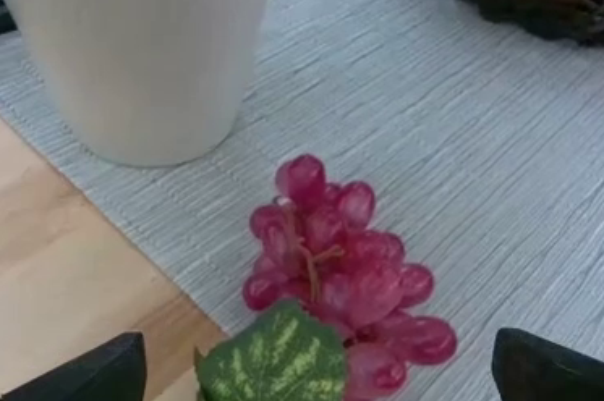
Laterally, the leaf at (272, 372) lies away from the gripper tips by one centimetre to the left.
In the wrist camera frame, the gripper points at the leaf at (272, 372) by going down.
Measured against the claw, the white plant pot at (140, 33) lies left.
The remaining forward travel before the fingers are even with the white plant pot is eleven centimetres.
